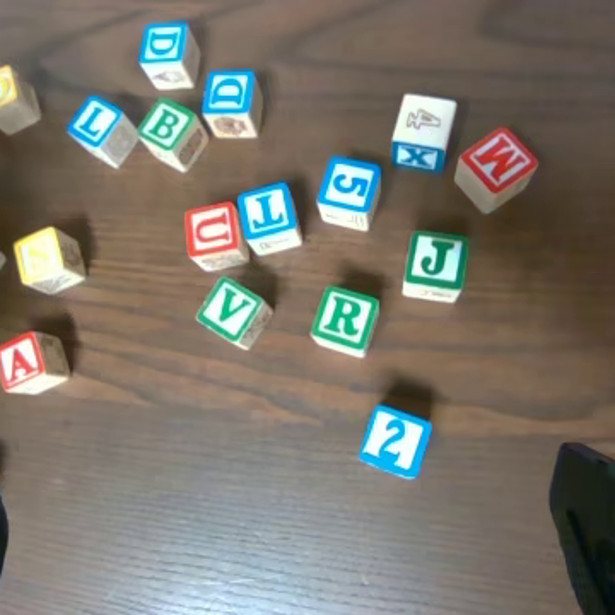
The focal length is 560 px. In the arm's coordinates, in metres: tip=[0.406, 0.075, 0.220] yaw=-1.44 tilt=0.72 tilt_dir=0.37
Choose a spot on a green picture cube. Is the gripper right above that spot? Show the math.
Green picture cube: pixel (438, 250)
Going straight down, the gripper lands at: (345, 473)
Offset right in the image ≈ 0.056 m
Offset up in the image ≈ 0.116 m
Image right, in the arm's axes = (cos(yaw), sin(yaw)) = (cos(-1.44), sin(-1.44)) = (0.130, -0.991)
Image up, in the arm's axes = (-sin(yaw), cos(yaw)) = (0.991, 0.130)
Move = offset right × image right + offset up × image up = 0.056 × (0.130, -0.991) + 0.116 × (0.991, 0.130) = (0.122, -0.040) m
New position = tip + move = (0.406, 0.075) + (0.122, -0.040) = (0.528, 0.035) m
Length of the move = √(0.122² + (-0.040)²) = 0.128 m
Lined up (within 0.02 m)? 0.128 ≥ 0.02, so no
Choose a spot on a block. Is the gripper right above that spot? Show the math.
Block: pixel (426, 117)
Going straight down, the gripper lands at: (345, 473)
Offset right in the image ≈ 0.056 m
Offset up in the image ≈ 0.194 m
Image right, in the arm's axes = (cos(yaw), sin(yaw)) = (cos(-1.44), sin(-1.44)) = (0.130, -0.991)
Image up, in the arm's axes = (-sin(yaw), cos(yaw)) = (0.991, 0.130)
Move = offset right × image right + offset up × image up = 0.056 × (0.130, -0.991) + 0.194 × (0.991, 0.130) = (0.200, -0.030) m
New position = tip + move = (0.406, 0.075) + (0.200, -0.030) = (0.606, 0.045) m
Length of the move = √(0.200² + (-0.030)²) = 0.202 m
Lined up (within 0.02 m)? 0.202 ≥ 0.02, so no
